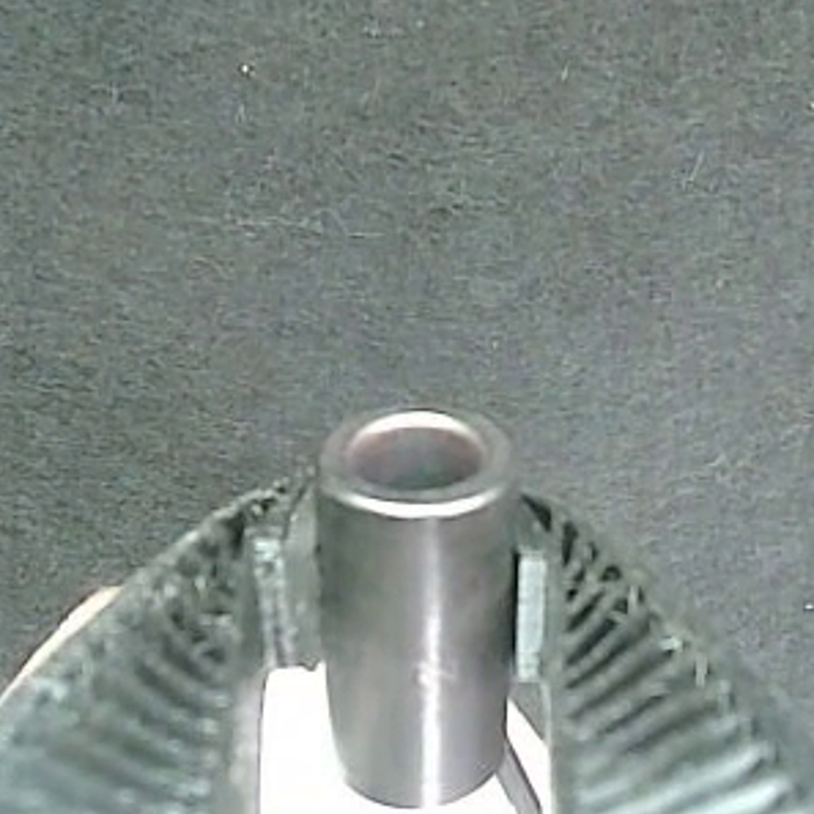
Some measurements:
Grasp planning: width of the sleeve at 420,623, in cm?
That'd be about 1.9cm.

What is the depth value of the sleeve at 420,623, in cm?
11.9cm, roughly.

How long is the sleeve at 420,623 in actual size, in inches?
Looks like 1.6in.

